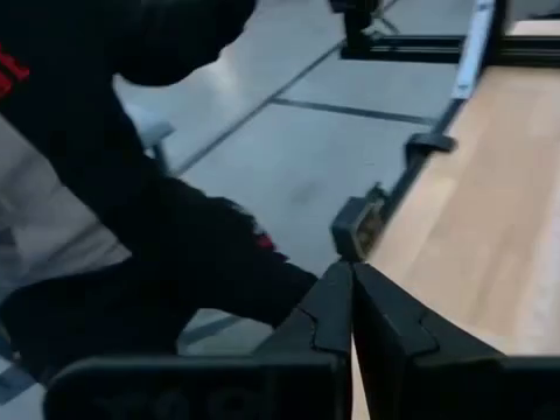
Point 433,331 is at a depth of 6.3 centimetres.
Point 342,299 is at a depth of 7.9 centimetres.
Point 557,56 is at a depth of 50.9 centimetres.
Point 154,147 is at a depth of 93.5 centimetres.
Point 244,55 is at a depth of 354.9 centimetres.
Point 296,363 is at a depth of 3.5 centimetres.
